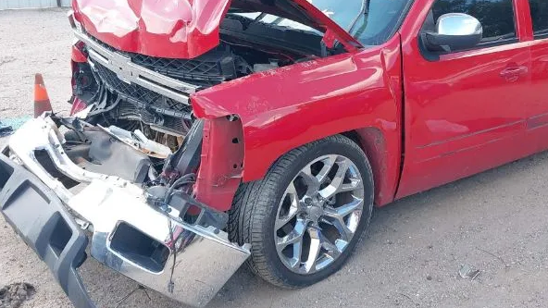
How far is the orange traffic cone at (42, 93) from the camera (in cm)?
391.8
